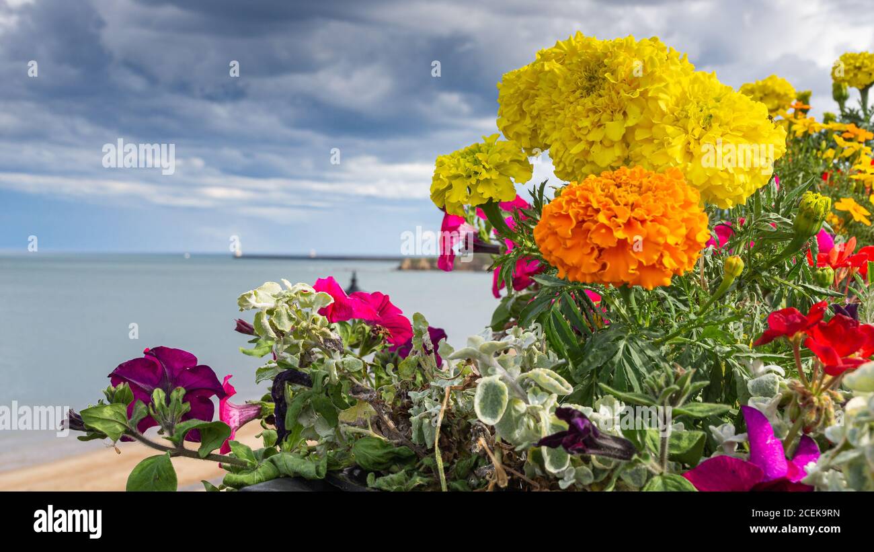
How distant is the orange marigold flower seen at <623, 228> from the pink flower petal seen at <725, 475>? Answer in centimeters.
Looks like 10.8 cm.
If you measured the orange marigold flower seen at <623, 228> with a tape, what would you get along its longest side? Answer in centimeters.
I make the orange marigold flower seen at <623, 228> about 7.3 cm.
What's the flower stem seen at <186, 452>'s width? Answer in centimeters.
Roughly 0.4 cm.
Which is closer to the camera if you compare the flower stem seen at <186, 452> and the magenta flower seen at <758, 464>?
That's the magenta flower.
please estimate depth for the pink flower petal seen at <725, 475>
Answer in centimeters.
Estimated at 31.0 cm.
